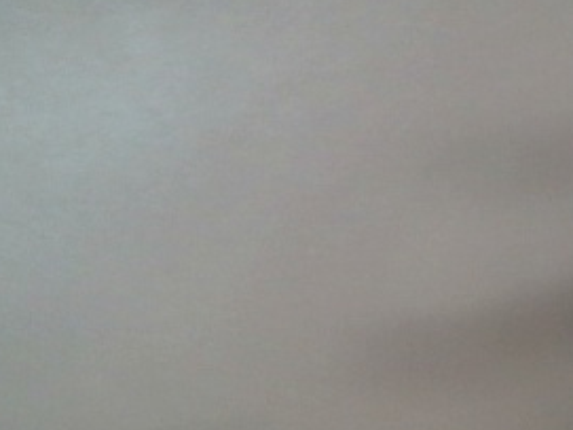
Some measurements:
(1) I want to know how far the surface at (53,267) is from the surface at (292,253). Answer in inches.
Solution: 4.3
(2) What's the range from the camera to the surface at (320,301) in inches?
Solution: 14.8
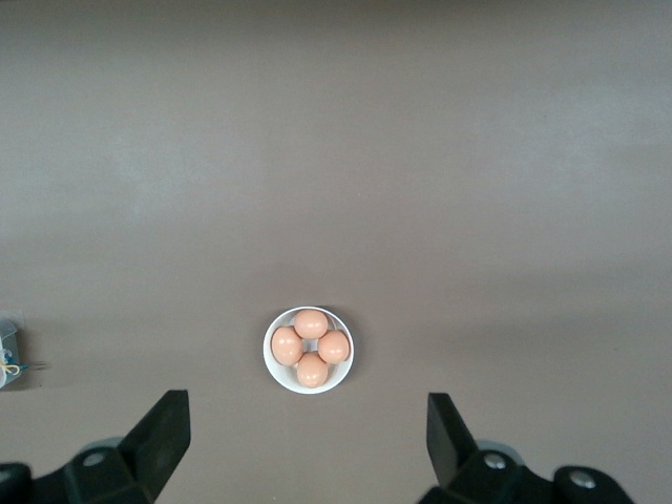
(3) I want to know how far the bowl @ (309,350) is from the surface at (264,387). Answer in inches.
Solution: 3.9
(4) What's the range from the camera to the surface at (264,387) in inches?
Solution: 23.1
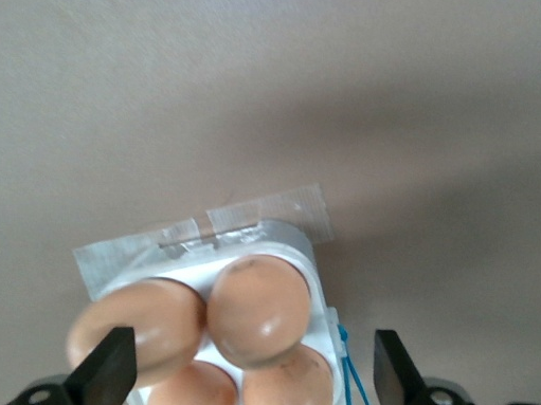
(5) I want to know how far the surface at (150,149) is from the egg @ (140,330). Answer in inches.
Solution: 3.3
(6) What's the range from the camera to the box @ (294,241) in inches?
Solution: 7.3
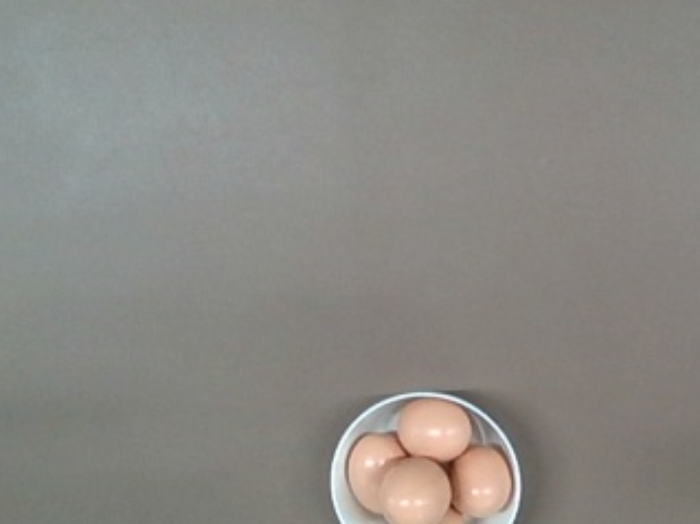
(7) I want to know how far the eggs @ (424,479) is from the surface at (580,507). Answer in inches.
Solution: 5.0
(8) What's the range from the camera to the surface at (165,117) in inches?
Solution: 22.8
